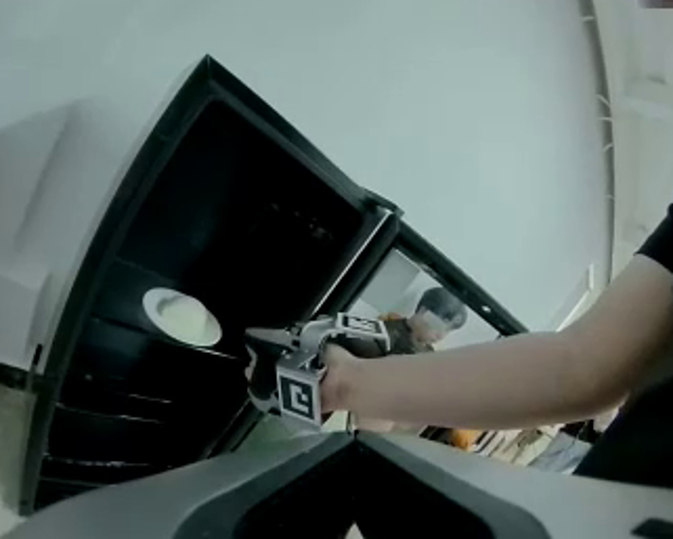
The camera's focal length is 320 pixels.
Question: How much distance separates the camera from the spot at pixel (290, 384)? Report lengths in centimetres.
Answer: around 31.0 cm

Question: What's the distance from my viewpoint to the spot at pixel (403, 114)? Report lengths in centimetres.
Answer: around 106.2 cm

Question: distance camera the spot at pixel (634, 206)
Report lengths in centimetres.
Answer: around 239.7 cm

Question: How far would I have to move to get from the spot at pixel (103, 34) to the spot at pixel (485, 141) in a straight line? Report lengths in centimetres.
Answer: around 145.5 cm

